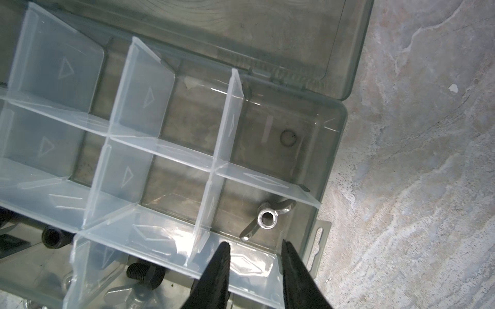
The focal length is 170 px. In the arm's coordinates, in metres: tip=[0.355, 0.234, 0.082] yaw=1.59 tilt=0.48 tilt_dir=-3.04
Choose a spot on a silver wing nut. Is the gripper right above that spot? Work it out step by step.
Silver wing nut: pixel (267, 217)
Going straight down, the gripper lands at: (255, 209)
Gap right in the image ≈ 0.012 m
Gap up in the image ≈ -0.006 m
Image right, in the arm's axes = (cos(yaw), sin(yaw)) = (cos(1.59), sin(1.59)) = (-0.019, 1.000)
Image up, in the arm's axes = (-sin(yaw), cos(yaw)) = (-1.000, -0.019)
Move = gap right * image right + gap up * image up = 0.012 * (-0.019, 1.000) + (-0.006) * (-1.000, -0.019) = (0.006, 0.012) m
New position = tip + move = (0.355, 0.234) + (0.006, 0.012) = (0.361, 0.246) m
Length of the move = sqrt(0.006^2 + 0.012^2) = 0.013 m
Lined up (within 0.02 m)? 0.013 < 0.02, so yes
